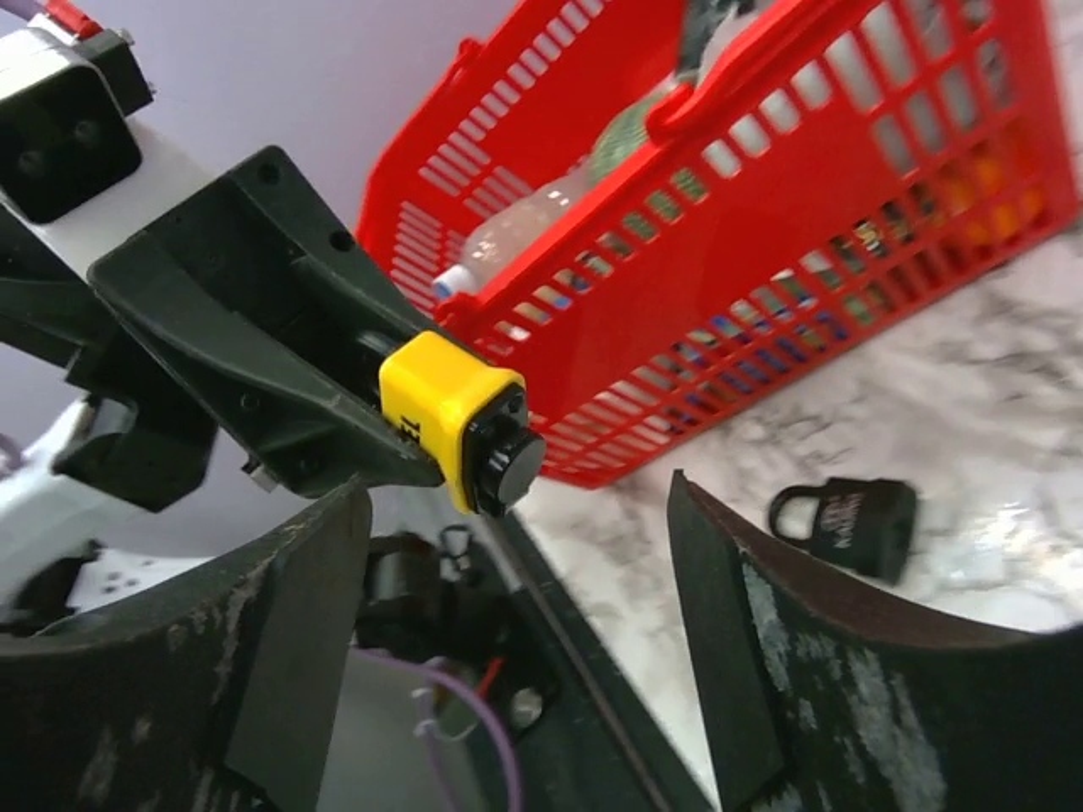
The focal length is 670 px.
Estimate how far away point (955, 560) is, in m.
0.344
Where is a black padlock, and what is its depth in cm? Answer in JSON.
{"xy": [863, 525], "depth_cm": 35.8}
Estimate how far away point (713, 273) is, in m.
0.360
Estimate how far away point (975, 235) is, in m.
0.363
